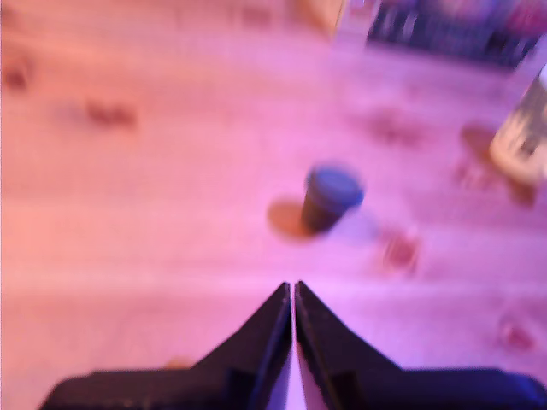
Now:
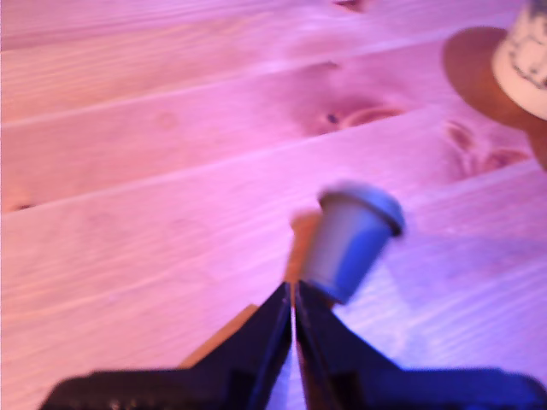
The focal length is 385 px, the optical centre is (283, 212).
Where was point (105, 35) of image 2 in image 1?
[277, 70]
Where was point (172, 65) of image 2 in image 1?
[310, 92]
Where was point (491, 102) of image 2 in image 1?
[489, 161]
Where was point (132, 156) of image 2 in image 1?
[284, 122]
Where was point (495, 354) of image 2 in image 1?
[465, 263]
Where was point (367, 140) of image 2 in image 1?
[411, 155]
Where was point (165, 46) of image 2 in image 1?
[307, 83]
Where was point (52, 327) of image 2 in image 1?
[238, 173]
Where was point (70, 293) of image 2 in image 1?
[248, 163]
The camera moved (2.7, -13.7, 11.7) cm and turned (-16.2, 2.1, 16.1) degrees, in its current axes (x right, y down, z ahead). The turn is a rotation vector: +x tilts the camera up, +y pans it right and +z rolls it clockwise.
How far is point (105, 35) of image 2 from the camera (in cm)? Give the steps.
Same point in image 1: (277, 70)
Lens distortion: small
Corrected for the turn = (277, 70) rotated by (16.2, -2.1, -16.1) degrees = (198, -60)
Parallax in y = -60 - 35 = -95 px
Pixels from centre = -60 - 212 = -272 px
Depth = (focal length × move down - pixels from centre × move ahead) / parallax = (385 × (-13.7) - (-272) × 11.7) / (-95) = (-5274.5 - (-3182.4)) / (-95) = -2092.1 / (-95) = 22.0 cm
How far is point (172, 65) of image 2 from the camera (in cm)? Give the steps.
Same point in image 1: (310, 92)
Lens distortion: small
Corrected for the turn = (310, 92) rotated by (16.2, -2.1, -16.1) degrees = (243, -43)
Parallax in y = -43 - 65 = -108 px
Pixels from centre = -43 - 212 = -255 px
Depth = (focal length × move down - pixels from centre × move ahead) / parallax = (385 × (-13.7) - (-255) × 11.7) / (-108) = (-5274.5 - (-2983.5)) / (-108) = -2291 / (-108) = 21.2 cm
